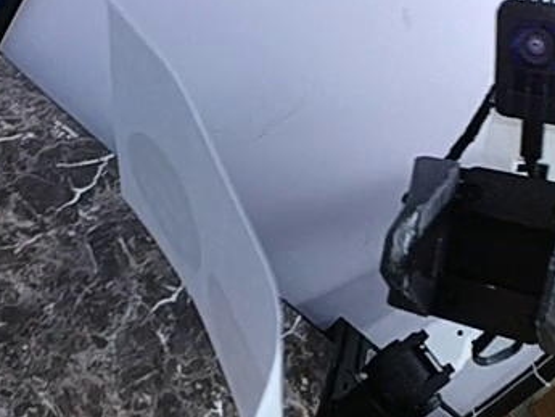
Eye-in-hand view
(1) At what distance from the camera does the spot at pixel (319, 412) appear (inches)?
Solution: 24.3
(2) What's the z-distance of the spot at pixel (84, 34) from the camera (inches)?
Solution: 30.9
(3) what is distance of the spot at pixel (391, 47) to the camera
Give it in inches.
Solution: 27.3
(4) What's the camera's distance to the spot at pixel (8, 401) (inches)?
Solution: 14.6
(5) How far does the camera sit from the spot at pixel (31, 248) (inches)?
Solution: 20.0
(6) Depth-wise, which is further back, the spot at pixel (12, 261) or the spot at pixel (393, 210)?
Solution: spot at pixel (393, 210)
